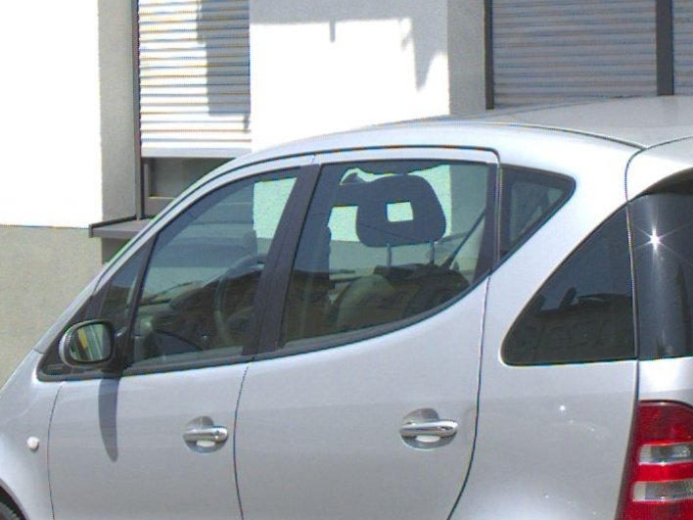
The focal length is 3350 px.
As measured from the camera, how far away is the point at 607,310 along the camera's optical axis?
28.2 feet

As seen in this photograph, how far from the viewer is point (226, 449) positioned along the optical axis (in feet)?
29.1

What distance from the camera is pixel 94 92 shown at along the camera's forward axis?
15254mm

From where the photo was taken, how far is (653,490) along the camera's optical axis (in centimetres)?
723

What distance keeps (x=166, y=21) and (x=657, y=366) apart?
811cm

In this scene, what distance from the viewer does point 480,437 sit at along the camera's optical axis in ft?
25.1

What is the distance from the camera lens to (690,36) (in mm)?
12479

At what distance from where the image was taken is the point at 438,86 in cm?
1341

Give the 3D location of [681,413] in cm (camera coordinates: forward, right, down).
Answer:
(720, 71, 32)

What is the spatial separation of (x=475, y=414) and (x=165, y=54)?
7.57m

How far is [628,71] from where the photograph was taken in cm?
1284

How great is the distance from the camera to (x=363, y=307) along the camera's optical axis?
8511mm

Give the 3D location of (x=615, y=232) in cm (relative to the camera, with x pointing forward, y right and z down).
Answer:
(746, 59, -6)

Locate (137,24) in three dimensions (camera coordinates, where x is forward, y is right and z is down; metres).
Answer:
(15.12, -0.94, -1.05)
